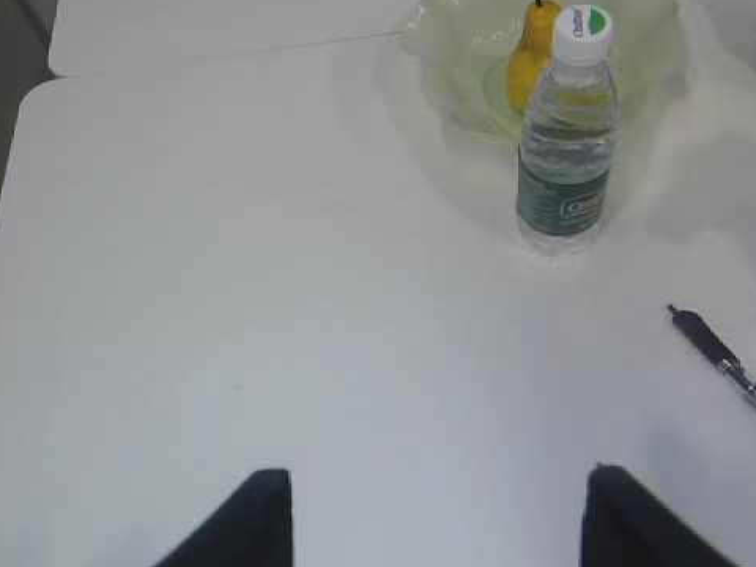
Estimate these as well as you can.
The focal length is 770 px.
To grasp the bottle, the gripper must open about 57 millimeters.
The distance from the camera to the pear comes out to 582 millimeters.
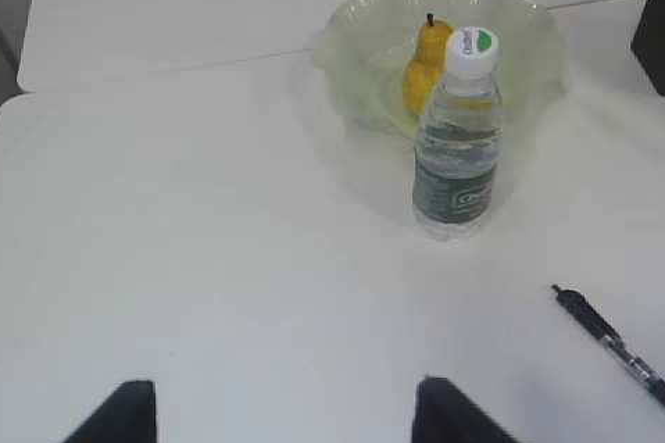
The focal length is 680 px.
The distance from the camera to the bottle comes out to 456 millimeters.
